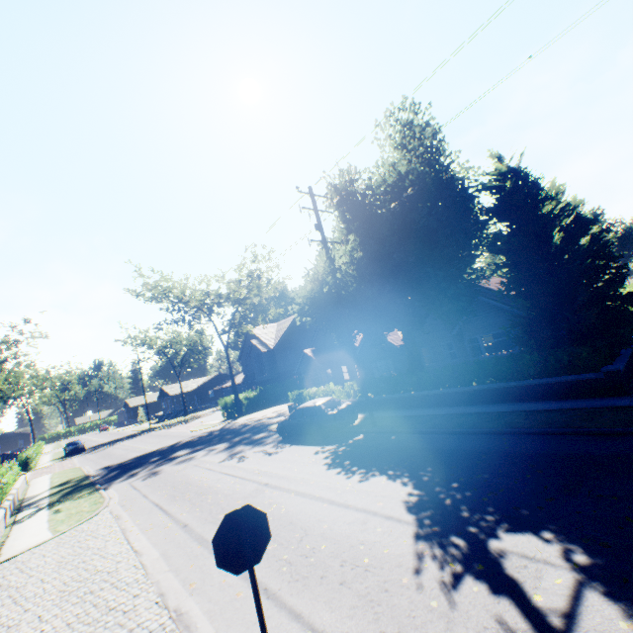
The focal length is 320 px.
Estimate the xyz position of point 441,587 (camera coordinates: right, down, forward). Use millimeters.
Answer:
(1797, 3886, 4547)

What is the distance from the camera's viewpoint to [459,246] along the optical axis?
17484 millimetres

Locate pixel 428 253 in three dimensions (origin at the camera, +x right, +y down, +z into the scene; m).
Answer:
(5.11, -2.86, 14.41)

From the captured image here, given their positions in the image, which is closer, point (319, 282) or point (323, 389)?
point (319, 282)

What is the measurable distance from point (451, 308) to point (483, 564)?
10626 millimetres

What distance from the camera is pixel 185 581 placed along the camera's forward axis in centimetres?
628

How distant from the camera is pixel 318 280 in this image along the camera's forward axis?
18953 mm

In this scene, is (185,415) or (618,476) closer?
(618,476)

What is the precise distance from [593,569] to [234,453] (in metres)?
15.3

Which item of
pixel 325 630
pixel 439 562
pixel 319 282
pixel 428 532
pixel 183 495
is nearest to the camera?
pixel 325 630

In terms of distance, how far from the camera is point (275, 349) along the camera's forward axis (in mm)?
43750

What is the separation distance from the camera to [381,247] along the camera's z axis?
13.9m

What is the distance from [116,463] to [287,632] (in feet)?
82.6

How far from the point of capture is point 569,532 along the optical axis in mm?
4957

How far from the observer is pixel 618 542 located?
178 inches

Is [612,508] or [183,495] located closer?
[612,508]

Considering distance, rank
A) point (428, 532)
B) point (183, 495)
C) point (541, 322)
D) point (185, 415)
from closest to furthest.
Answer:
point (428, 532) < point (183, 495) < point (541, 322) < point (185, 415)

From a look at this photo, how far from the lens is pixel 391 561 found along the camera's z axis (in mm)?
5328

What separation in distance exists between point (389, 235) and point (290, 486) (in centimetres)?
1037

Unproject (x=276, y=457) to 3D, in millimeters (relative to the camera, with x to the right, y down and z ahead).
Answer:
(-1747, 6147, 13805)

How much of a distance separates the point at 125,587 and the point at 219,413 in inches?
1575

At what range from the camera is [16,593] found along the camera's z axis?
7508mm

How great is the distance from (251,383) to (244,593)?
45092 millimetres
